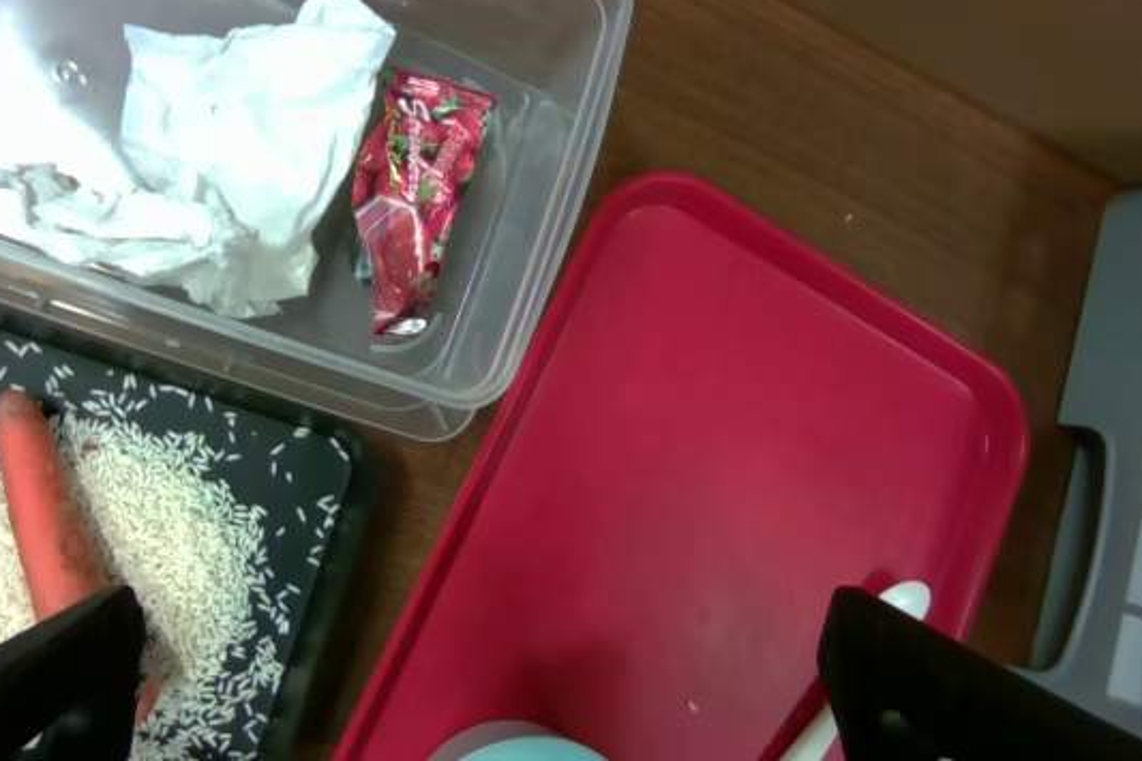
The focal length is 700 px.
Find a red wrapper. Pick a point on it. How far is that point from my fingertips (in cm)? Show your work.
Where the fingertips would meet: at (482, 623), depth ≈ 9.5 cm
Red wrapper: at (418, 153), depth ≈ 32.5 cm
Forward = object depth - fingertip depth = 32.5 - 9.5 = 23.0 cm
Right of the fingertips ≈ -3.2 cm
Down from the fingertips ≈ -13.8 cm
Total distance = sqrt(forward^2 + right^2 + down^2) = sqrt(23.0^2 + (-3.2)^2 + (-13.8)^2) = 27.0 cm
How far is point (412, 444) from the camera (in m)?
0.341
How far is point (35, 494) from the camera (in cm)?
28.2
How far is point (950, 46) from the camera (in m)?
0.400
